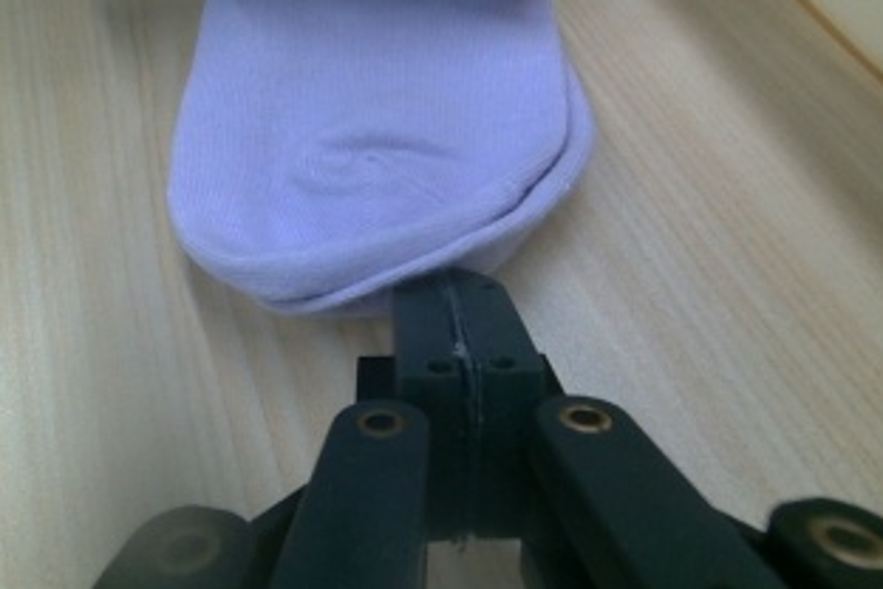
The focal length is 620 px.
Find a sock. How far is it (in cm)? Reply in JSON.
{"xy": [369, 117], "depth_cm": 11.2}
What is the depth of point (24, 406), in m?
0.118
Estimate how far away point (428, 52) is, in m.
0.119
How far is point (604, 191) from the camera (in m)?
0.126
